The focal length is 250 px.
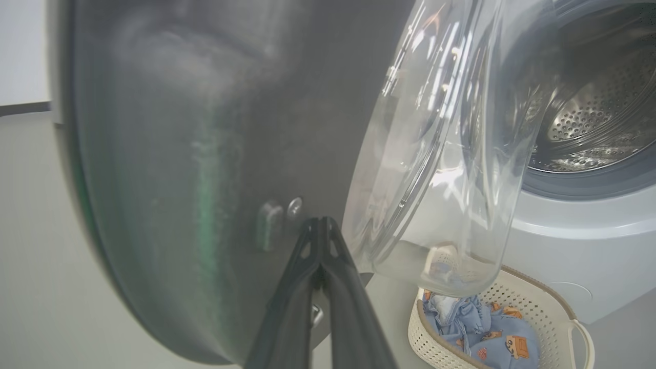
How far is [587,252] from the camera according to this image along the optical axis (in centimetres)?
43.1

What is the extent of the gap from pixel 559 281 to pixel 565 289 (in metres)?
0.02

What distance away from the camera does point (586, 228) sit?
0.42 metres

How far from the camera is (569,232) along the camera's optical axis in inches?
17.05

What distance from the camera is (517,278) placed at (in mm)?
491

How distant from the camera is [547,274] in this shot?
49.2 centimetres

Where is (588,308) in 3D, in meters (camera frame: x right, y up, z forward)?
(0.532, -0.264, 0.480)

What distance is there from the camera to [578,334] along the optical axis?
0.44 metres

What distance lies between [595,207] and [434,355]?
1.226ft

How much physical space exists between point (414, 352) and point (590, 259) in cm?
36.7

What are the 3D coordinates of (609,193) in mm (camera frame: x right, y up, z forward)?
(453, -23, 382)

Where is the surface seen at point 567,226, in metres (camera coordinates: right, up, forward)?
(0.426, -0.085, 0.432)

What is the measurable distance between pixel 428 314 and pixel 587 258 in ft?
1.01

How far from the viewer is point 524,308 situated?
500mm

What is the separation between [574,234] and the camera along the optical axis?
0.43 m

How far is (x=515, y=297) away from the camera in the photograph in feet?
1.66
